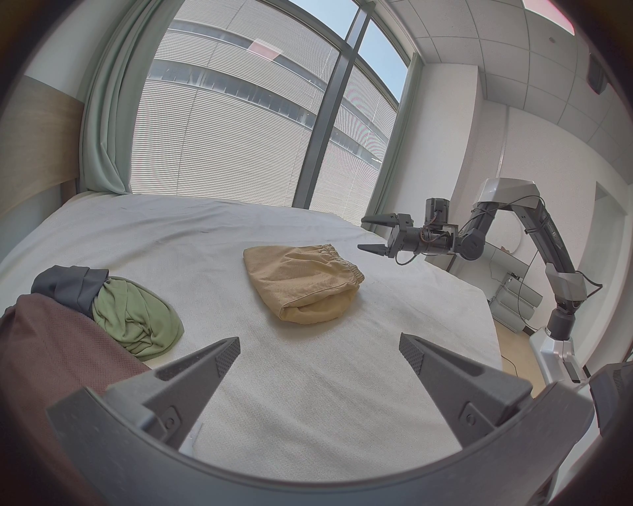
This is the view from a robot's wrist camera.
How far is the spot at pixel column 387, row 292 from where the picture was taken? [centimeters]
46.1cm

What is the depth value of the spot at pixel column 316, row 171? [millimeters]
1383mm

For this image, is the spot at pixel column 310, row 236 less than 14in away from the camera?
no

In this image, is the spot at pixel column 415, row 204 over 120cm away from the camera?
yes

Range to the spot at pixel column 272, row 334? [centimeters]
23.8cm

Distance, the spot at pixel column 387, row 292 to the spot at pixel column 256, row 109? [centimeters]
135.2cm

